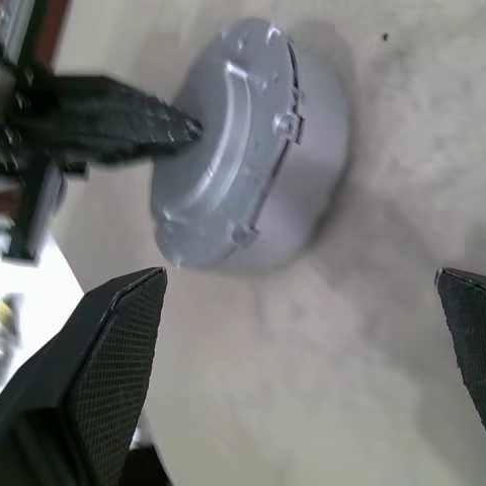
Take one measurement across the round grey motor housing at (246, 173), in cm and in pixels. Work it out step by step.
Actual size ~ 7.6 cm
Endpoints: (215, 269), (290, 39)
Apparent size = sqrt((290 - 215)**2 + (269 - 39)**2) = 242 px
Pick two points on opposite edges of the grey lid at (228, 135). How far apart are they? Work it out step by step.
Actual size ~ 8.6 cm
Endpoints: (176, 264), (273, 26)
Apparent size = sqrt((273 - 176)**2 + (264 - 26)**2) = 257 px
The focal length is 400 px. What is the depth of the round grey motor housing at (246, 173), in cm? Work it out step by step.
Depth = focal length * actual size / apparent size = 400 * 7.6 / 242 = 12.6 cm
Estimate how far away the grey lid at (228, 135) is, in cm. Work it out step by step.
Depth = focal length * actual size / apparent size = 400 * 8.6 / 257 = 13.4 cm
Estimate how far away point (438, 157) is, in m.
0.11
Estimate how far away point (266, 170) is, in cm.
11.5
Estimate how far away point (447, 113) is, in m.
0.11
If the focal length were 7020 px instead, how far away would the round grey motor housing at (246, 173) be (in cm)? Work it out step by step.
Depth = focal length * actual size / apparent size = 7020 * 7.6 / 242 = 220.5 cm
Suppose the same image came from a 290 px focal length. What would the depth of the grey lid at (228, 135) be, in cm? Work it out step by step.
Depth = focal length * actual size / apparent size = 290 * 8.6 / 257 = 9.7 cm
